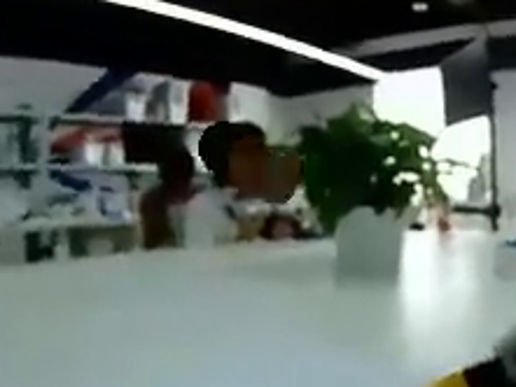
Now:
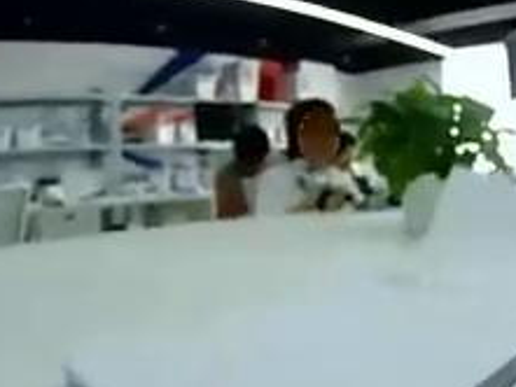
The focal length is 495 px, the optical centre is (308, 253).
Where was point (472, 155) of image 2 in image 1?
[410, 185]
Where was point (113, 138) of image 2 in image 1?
[41, 158]
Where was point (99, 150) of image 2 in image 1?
[27, 169]
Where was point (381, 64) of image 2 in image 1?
[314, 87]
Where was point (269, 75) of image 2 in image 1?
[199, 96]
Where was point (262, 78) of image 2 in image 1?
[192, 99]
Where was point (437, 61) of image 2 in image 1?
[370, 85]
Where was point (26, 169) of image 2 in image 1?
out of view
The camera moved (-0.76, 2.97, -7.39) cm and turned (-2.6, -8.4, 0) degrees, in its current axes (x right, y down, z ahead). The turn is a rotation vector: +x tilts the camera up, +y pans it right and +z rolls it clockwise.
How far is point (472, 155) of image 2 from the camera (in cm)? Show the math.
In image 1: (410, 185)
Lens distortion: too large to triangulate
Depth by eye ≈ 97.3 cm
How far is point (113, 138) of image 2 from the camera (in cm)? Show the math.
In image 1: (41, 158)
Lens distortion: too large to triangulate
Depth by eye ≈ 501.4 cm
